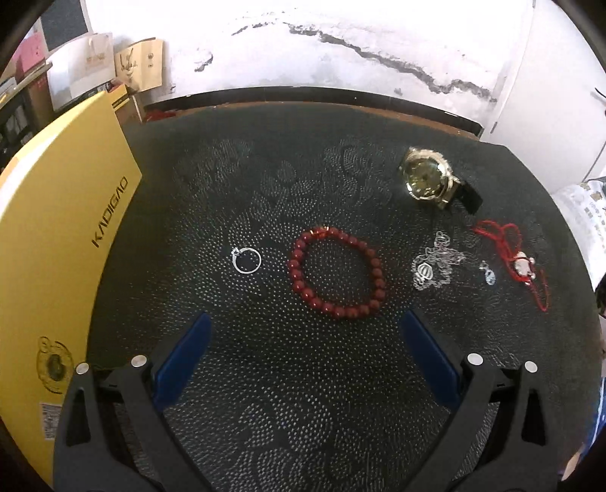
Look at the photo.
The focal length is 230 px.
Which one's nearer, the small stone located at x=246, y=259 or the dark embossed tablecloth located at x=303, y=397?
The dark embossed tablecloth.
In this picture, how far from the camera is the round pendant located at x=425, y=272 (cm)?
About 15.4 cm.
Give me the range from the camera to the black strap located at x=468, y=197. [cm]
About 17.6 cm.
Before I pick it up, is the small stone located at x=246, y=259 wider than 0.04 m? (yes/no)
No.
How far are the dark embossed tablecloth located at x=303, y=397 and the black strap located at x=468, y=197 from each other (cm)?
About 21.4 cm.
